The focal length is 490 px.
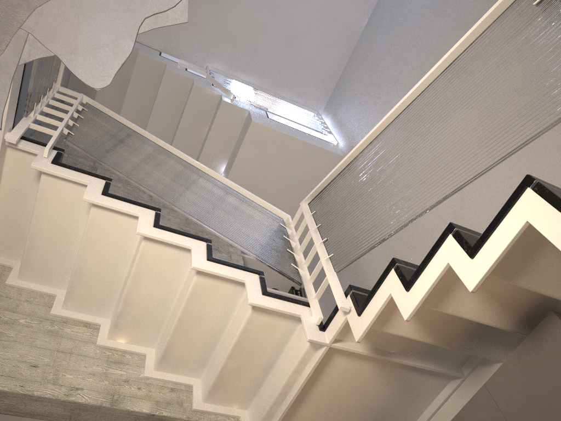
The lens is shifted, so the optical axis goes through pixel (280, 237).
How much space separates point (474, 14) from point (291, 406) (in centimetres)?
308

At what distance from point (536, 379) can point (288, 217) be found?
5.81 feet

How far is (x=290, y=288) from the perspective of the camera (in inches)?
198

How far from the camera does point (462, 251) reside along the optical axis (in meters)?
1.70

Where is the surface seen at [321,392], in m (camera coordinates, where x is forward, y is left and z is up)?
(2.65, -0.22, -0.85)

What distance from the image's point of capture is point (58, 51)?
30.0 inches

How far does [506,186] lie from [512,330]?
1.07 meters

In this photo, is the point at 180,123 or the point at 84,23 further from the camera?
the point at 180,123

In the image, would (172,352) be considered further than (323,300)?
No

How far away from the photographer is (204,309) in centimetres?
265

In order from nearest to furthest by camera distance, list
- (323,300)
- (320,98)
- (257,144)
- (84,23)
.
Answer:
1. (84,23)
2. (323,300)
3. (257,144)
4. (320,98)

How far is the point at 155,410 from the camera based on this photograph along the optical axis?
2653mm

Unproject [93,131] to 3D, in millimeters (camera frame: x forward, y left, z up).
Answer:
(3066, 1183, 669)

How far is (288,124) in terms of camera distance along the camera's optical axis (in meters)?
7.10

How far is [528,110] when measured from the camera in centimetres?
153

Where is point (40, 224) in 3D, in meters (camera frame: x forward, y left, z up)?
(2.79, 1.38, 0.07)

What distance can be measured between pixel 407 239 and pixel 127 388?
2150 millimetres

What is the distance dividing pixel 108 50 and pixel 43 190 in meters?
2.17

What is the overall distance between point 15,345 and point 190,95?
3096 mm

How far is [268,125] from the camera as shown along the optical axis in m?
4.75

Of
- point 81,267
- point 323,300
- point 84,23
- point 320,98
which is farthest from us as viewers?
point 320,98

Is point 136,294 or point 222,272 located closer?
point 222,272

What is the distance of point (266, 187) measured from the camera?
16.7 feet
